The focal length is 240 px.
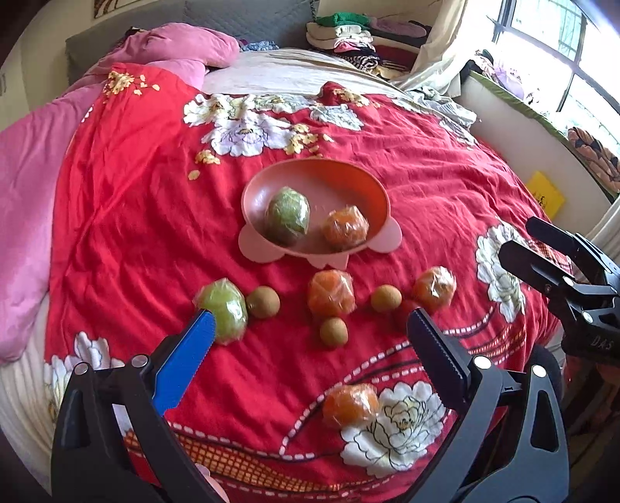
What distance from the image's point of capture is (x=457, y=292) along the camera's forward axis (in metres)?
0.209

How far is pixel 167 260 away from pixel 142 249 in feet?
0.126

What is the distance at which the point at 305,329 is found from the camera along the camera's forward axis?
184mm

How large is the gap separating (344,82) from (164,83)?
0.623 m

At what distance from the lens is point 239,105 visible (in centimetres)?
42.5

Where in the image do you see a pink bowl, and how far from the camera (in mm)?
(271, 185), 259 mm

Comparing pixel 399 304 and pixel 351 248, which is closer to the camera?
pixel 399 304

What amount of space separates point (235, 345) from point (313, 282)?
3.13 inches

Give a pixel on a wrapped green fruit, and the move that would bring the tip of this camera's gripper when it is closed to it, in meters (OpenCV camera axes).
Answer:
(225, 310), offset (-0.059, 0.010, 0.027)

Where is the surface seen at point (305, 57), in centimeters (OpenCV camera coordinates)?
(-2.0, -103.7, 100.1)

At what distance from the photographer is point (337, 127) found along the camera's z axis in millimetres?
367

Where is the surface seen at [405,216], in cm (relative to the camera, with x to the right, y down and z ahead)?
(11.0, -3.6, 25.9)

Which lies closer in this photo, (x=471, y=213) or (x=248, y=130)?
(x=471, y=213)

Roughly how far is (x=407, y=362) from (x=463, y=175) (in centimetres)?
33.0

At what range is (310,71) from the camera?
76.0 centimetres

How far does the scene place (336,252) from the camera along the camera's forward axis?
0.222 metres

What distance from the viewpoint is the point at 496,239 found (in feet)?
0.808

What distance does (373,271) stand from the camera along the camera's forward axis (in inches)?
8.59

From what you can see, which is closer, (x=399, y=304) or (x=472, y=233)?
(x=399, y=304)
